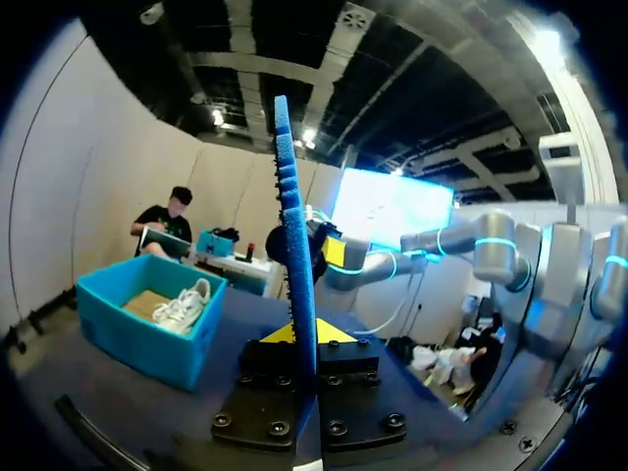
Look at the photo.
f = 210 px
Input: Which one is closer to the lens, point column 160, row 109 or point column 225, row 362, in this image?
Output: Point column 225, row 362.
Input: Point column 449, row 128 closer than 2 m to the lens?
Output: No.
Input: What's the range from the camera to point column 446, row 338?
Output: ~2.31 m.
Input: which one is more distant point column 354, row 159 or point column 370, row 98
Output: Point column 354, row 159.
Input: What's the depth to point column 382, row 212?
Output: ~1.71 m.
